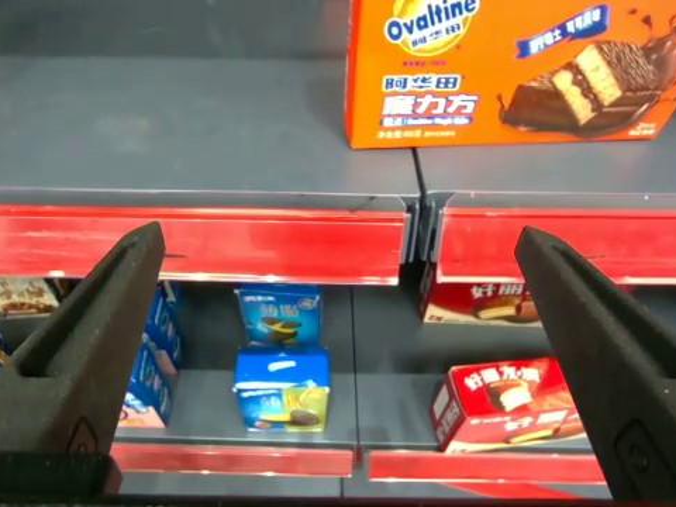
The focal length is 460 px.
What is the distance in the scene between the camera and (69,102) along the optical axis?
0.285 metres

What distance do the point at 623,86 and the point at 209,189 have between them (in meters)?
0.218

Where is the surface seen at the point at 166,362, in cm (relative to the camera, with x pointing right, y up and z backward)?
(-21.2, -13.5, -55.7)

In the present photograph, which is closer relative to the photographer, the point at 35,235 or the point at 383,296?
the point at 35,235

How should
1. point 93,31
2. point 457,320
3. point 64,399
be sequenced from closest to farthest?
point 64,399 → point 93,31 → point 457,320

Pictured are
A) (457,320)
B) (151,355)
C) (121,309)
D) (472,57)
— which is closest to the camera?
(121,309)

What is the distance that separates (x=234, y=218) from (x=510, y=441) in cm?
45.5

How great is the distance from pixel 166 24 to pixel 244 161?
18.3 centimetres

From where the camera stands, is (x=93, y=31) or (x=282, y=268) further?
(x=93, y=31)

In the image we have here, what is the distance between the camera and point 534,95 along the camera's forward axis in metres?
0.240

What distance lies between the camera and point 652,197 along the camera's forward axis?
240 mm

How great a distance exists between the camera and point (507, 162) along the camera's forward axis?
254mm

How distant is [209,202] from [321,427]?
1.269 ft

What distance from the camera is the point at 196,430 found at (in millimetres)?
547

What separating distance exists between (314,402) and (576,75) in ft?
1.265

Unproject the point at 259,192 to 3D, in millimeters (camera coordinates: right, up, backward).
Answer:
(-41, 32, -237)

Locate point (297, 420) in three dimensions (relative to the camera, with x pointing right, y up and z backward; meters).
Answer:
(-0.047, -0.191, -0.524)

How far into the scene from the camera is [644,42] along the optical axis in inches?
8.79

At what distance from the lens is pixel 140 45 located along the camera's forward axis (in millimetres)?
331

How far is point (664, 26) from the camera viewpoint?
21.8 centimetres

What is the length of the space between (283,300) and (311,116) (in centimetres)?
30.7

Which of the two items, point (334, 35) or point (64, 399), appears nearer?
point (64, 399)

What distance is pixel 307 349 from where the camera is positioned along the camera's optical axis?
0.492 metres
